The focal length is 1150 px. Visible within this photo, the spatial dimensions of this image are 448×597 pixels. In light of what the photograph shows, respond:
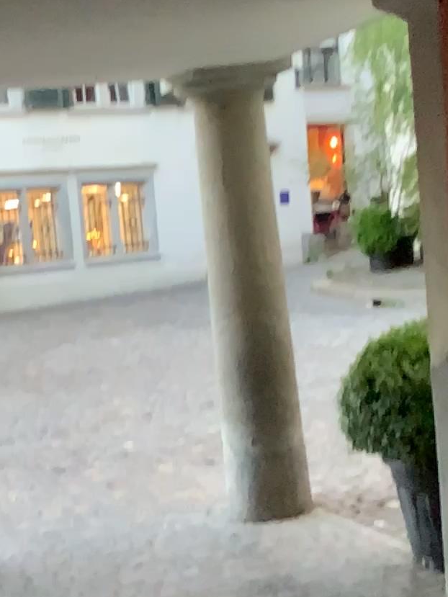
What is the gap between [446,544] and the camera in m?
3.91

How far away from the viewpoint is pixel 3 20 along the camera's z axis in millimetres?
3672

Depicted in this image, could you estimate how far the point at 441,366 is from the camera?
12.7ft

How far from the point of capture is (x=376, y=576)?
14.9ft

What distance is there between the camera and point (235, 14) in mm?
4128
